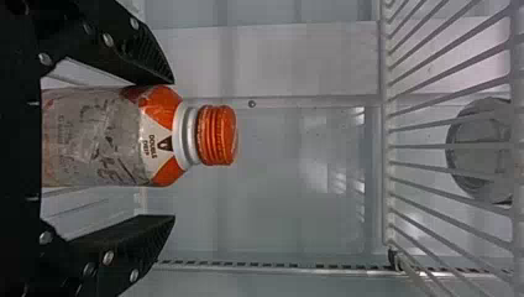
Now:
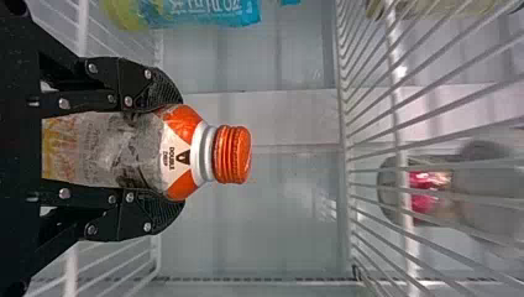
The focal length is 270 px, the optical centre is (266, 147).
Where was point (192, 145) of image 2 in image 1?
moved
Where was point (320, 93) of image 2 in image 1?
[353, 26]
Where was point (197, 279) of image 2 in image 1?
[191, 262]
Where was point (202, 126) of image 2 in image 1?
moved
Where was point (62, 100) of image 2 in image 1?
on the gripper
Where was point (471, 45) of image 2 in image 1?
out of view
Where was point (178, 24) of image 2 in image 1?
out of view
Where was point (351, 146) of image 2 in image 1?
[393, 97]
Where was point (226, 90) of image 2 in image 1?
[228, 25]
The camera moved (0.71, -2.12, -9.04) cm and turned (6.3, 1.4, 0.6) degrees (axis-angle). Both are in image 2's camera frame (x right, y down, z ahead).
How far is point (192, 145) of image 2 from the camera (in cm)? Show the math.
Match in image 1: it moved, so can't triangulate
Depth: about 13.9 cm
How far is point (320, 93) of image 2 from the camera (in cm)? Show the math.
Match in image 1: (353, 26)
Lens distortion: small
With the camera's turn undone = (353, 26) rotated by (-6.3, -1.4, -0.6) degrees = (341, 60)
Shift in y = 60 - 93 = -33 px
Pixels from centre = 60 - 147 = -87 px
Depth = (focal length * move down - pixels from centre * move ahead) / shift = (270 * (-2.12) - (-87) * (-9.04)) / (-33) = (-572.4 - 786.48) / (-33) = -1358.88 / (-33) = 41.2 cm
